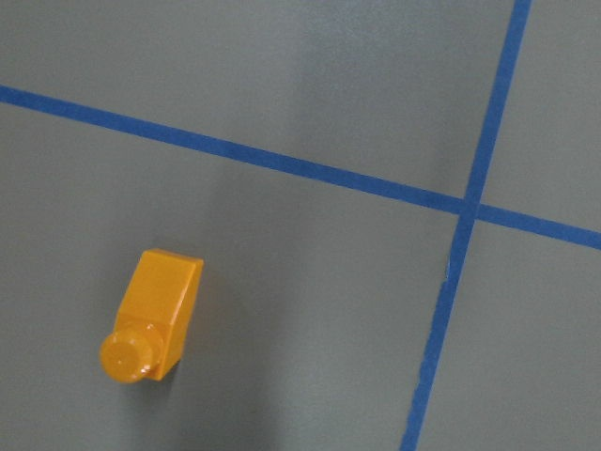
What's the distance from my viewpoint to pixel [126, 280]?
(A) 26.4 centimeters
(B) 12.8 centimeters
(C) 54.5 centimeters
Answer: A
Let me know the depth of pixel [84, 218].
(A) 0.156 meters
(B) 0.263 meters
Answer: B
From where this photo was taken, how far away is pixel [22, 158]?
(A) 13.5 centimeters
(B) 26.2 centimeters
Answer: B
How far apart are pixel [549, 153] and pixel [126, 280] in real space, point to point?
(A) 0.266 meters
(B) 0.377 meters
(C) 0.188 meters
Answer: A
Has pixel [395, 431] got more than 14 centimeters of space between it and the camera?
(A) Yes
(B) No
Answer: A
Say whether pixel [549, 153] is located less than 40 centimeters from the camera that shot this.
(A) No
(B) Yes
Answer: B
